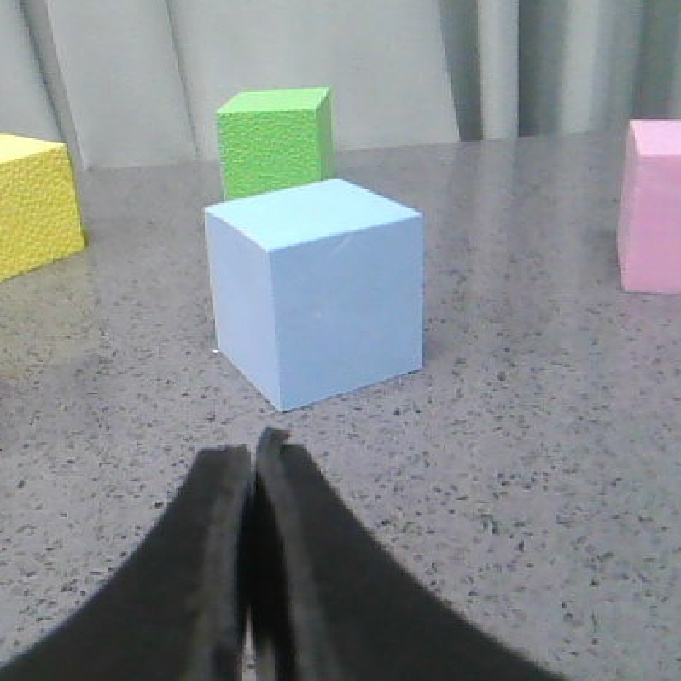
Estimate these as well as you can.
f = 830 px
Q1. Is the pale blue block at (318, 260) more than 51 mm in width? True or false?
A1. true

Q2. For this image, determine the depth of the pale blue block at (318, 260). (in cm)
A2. 28.0 cm

